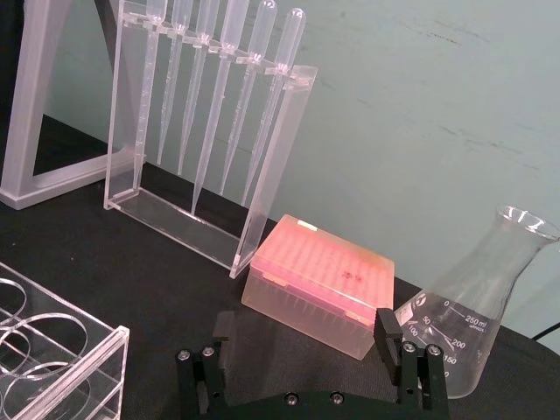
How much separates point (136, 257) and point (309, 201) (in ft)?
1.579

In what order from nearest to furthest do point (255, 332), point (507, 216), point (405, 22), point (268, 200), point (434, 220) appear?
point (507, 216) < point (255, 332) < point (268, 200) < point (405, 22) < point (434, 220)

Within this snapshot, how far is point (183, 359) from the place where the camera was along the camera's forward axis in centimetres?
13.6

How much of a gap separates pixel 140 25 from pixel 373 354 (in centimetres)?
32.5

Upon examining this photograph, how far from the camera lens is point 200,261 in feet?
1.058

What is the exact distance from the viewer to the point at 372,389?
10.18 inches

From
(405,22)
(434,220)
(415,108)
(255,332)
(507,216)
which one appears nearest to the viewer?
(507,216)

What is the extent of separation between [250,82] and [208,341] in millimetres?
199

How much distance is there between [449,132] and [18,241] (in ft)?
2.018

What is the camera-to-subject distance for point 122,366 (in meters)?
0.159

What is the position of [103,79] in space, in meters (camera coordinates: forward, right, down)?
(0.774, -0.398, -0.298)

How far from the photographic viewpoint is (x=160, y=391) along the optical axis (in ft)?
0.696

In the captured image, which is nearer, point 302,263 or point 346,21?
point 302,263

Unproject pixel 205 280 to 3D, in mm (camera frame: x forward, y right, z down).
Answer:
(303, -65, 61)

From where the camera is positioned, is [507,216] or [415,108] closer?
[507,216]

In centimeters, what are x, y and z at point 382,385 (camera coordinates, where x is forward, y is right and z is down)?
(26.5, 8.0, 13.5)

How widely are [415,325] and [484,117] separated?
1.463ft

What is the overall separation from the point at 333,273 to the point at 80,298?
0.629 ft

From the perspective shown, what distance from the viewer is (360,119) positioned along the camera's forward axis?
634 millimetres

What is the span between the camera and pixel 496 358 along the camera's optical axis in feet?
1.077

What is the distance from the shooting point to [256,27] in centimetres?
24.6

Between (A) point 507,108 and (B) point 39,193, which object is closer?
(B) point 39,193

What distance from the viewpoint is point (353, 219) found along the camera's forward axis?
2.367ft
